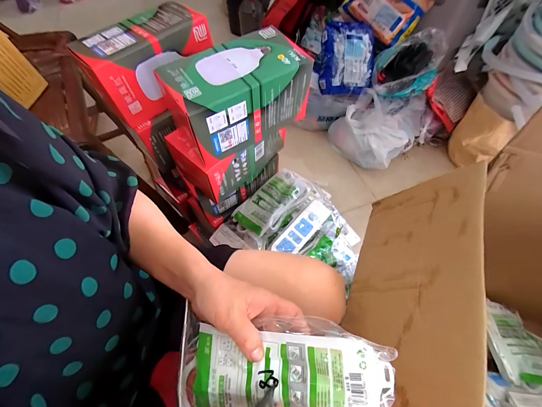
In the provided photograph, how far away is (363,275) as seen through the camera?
1.525ft

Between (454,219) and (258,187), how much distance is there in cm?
42.5

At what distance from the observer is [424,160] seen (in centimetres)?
105.4

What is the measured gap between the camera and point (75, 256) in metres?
0.221

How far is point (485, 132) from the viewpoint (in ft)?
2.856

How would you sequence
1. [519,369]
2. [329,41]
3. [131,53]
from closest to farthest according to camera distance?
[131,53] → [519,369] → [329,41]

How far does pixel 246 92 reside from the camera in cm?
37.8

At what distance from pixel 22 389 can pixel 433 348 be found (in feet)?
1.301

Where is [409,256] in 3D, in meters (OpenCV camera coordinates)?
(0.213, 0.082, 0.399)

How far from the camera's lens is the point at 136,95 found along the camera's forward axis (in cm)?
46.4

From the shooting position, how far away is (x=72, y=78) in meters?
0.647

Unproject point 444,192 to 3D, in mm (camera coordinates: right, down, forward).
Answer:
(275, -18, 409)

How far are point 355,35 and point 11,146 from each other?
3.262 feet

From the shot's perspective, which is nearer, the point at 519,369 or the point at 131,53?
the point at 131,53

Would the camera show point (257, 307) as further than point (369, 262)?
No

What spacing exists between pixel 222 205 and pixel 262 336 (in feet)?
1.336

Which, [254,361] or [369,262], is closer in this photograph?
[254,361]

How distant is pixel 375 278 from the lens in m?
0.432

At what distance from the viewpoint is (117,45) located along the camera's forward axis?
427mm

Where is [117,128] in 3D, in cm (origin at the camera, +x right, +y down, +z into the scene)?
(-53.5, -26.1, 90.1)

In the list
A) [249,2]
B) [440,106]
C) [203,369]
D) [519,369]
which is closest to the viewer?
[203,369]

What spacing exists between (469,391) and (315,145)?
945 mm

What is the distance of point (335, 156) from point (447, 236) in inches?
28.97
